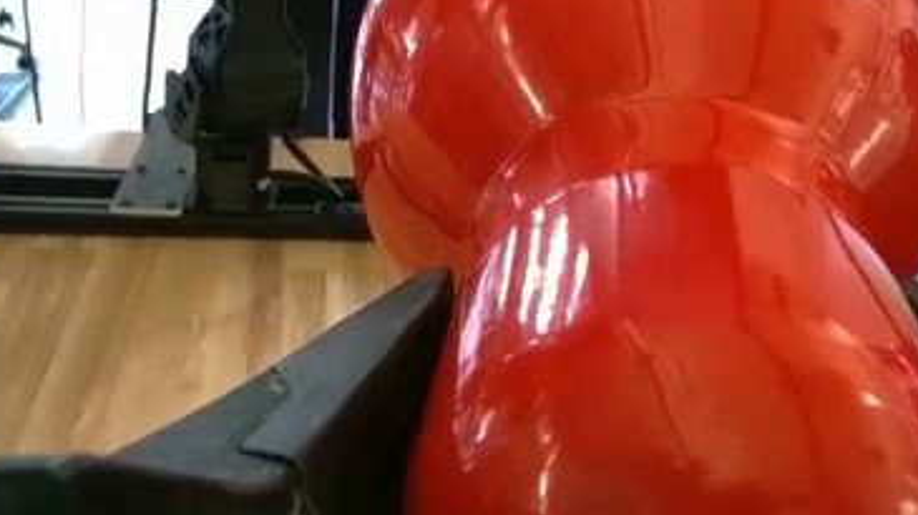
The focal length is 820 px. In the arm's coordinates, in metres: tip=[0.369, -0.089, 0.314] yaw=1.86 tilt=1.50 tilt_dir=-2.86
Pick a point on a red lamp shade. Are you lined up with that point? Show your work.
Red lamp shade: at (660, 99)
Where the gripper would land if it went straight down: (651, 314)
Gap right in the picture ≈ -0.006 m
Gap up in the picture ≈ 0.002 m
Picture right, in the arm's axes = (cos(yaw), sin(yaw)) = (cos(1.86), sin(1.86)) = (-0.285, 0.958)
Picture up, in the arm's axes = (-sin(yaw), cos(yaw)) = (-0.958, -0.285)
Move = gap right · picture right + gap up · picture up = -0.006 · (-0.285, 0.958) + 0.002 · (-0.958, -0.285) = (0.000, -0.006) m
Target = tip + move = (0.369, -0.089) + (0.000, -0.006) = (0.369, -0.095) m
Length of the move = √(0.000² + (-0.006)²) = 0.006 m
Lined up (within 0.02 m)? 0.006 < 0.02, so yes
